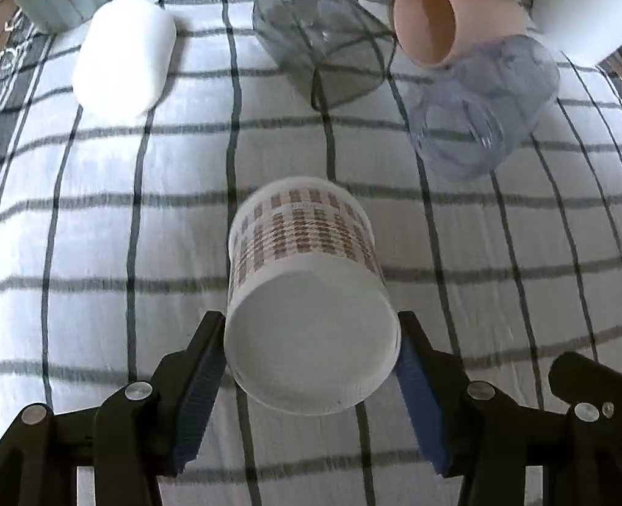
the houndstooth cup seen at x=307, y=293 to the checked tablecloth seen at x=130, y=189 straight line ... 171 millimetres.
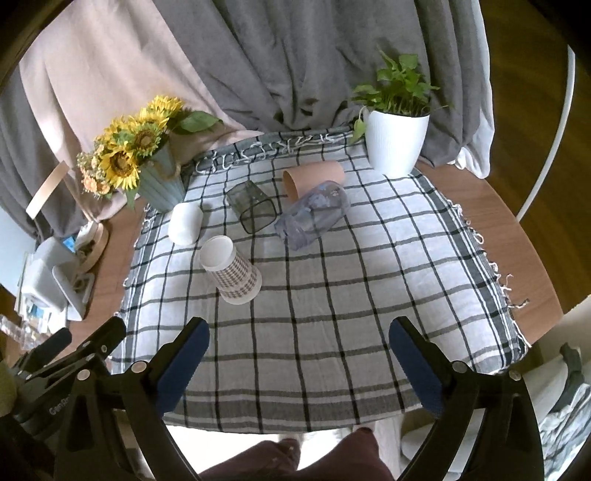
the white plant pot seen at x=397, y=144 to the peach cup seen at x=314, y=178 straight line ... 183 millimetres.
